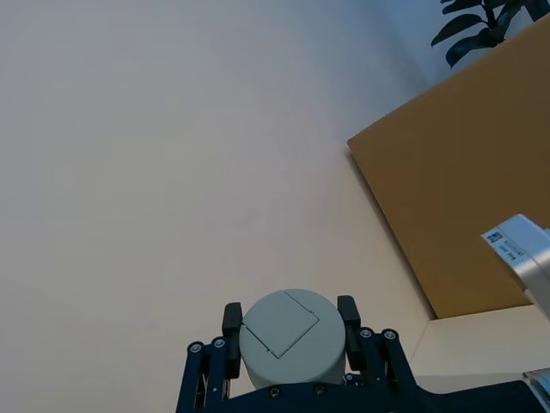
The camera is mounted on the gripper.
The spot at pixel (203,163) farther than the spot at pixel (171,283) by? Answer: 10.4 centimetres
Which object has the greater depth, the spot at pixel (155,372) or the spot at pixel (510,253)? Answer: the spot at pixel (155,372)
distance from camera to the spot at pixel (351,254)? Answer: 75.9 centimetres
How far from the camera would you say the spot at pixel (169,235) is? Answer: 47.5 centimetres
